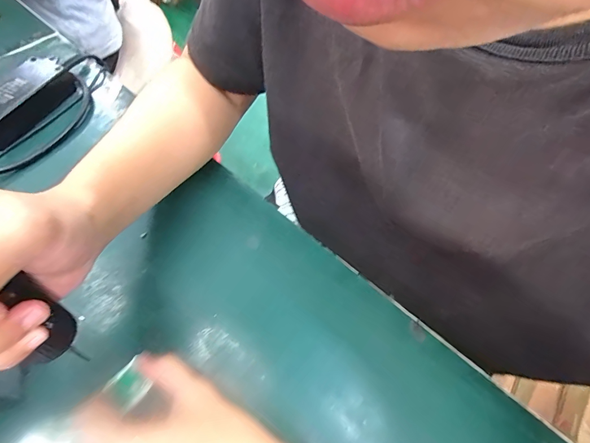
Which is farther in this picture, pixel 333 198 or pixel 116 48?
pixel 116 48

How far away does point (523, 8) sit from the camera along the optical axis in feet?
0.265

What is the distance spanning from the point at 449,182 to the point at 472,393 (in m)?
0.155

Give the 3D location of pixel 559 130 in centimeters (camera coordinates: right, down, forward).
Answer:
(12.3, -4.2, 17.6)

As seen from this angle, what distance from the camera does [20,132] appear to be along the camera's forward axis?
371 millimetres

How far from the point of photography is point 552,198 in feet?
0.648

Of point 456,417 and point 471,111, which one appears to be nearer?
point 471,111

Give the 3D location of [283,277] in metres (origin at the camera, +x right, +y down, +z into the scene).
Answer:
(-0.011, 0.049, 0.319)

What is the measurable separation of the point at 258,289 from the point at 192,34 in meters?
0.244

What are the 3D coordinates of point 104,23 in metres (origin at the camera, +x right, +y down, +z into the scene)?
(-0.403, -0.416, 0.741)

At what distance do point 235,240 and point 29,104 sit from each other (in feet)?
0.902

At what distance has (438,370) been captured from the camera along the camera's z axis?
11.10 inches

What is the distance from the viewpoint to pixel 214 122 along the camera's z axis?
0.353m

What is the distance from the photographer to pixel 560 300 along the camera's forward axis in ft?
0.747

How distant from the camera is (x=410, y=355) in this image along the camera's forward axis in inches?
11.42

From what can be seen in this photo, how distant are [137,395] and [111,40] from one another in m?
0.799

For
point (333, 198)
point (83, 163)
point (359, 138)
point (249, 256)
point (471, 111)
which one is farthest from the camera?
point (333, 198)

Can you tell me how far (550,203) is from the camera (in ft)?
0.655

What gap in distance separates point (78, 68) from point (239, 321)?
378 mm

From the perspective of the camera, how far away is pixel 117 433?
18.3 cm

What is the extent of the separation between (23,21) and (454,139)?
581 mm

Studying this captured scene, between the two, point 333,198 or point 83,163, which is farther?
point 333,198

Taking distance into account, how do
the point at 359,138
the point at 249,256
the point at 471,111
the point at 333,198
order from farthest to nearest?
1. the point at 333,198
2. the point at 249,256
3. the point at 359,138
4. the point at 471,111
